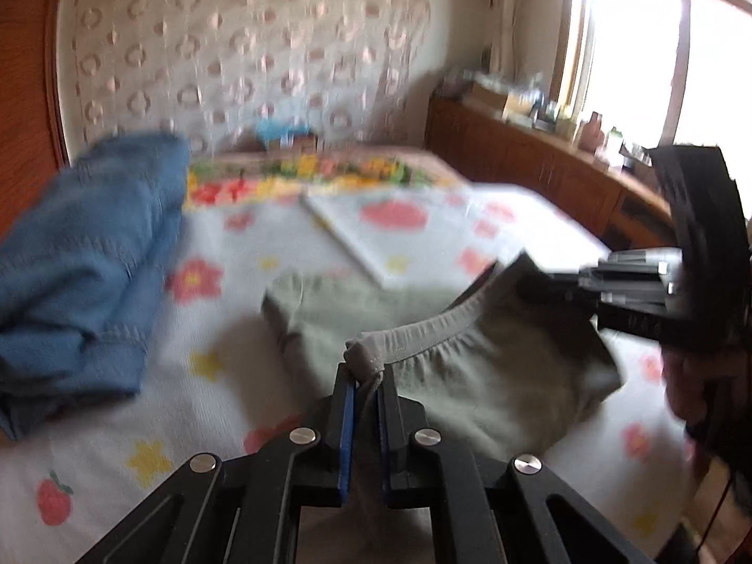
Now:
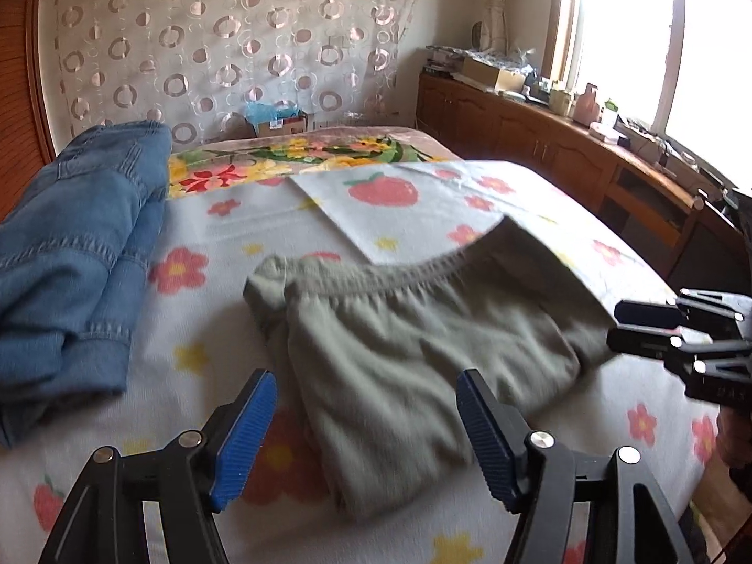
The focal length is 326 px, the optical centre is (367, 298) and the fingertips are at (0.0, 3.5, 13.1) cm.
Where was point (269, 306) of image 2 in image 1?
[286, 321]
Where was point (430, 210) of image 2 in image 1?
[439, 234]
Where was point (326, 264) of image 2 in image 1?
[341, 283]
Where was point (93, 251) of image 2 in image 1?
[115, 254]
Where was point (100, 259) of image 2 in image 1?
[121, 263]
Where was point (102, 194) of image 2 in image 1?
[125, 200]
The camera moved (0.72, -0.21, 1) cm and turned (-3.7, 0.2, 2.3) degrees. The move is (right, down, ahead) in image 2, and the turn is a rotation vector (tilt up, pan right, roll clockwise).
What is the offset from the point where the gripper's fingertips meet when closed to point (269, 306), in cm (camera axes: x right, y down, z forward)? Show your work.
In image 1: (286, 321)
Lens distortion: too large to triangulate
Estimated depth ≈ 16.8 cm
Right of the camera ≈ -5.2 cm
Down from the camera ≈ 0.5 cm
From the fingertips = (right, down, depth) - fingertips = (-5.2, 0.5, 16.8) - (0.0, 3.5, 13.1) = (-5.2, -3.0, 3.7) cm
Between the fingers? no
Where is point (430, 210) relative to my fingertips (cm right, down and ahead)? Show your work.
In image 1: (439, 234)
Lens distortion: small
With the camera's turn undone = (439, 234) rotated by (3.7, -0.2, -2.3) degrees = (436, 209)
Shift in x = 436 - 430 = 6 px, too small to triangulate
Estimated depth ≈ 30.3 cm
Right of the camera ≈ 6.1 cm
Down from the camera ≈ -8.5 cm
From the fingertips = (right, down, depth) - fingertips = (6.1, -8.5, 30.3) - (0.0, 3.5, 13.1) = (6.1, -12.0, 17.2) cm
Between the fingers? no
